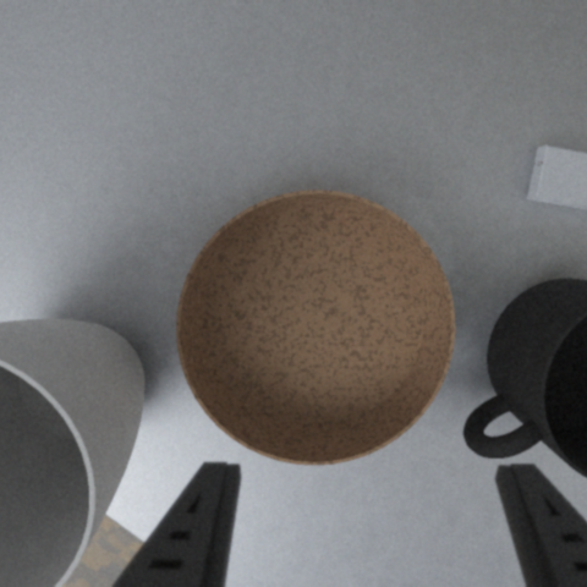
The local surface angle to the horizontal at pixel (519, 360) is 89°.
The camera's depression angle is 83°.
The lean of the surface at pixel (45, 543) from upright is 5°.
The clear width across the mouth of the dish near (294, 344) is 4.8 inches.
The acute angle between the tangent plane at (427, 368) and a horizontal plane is 79°.
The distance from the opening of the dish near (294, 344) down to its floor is 1.3 inches.
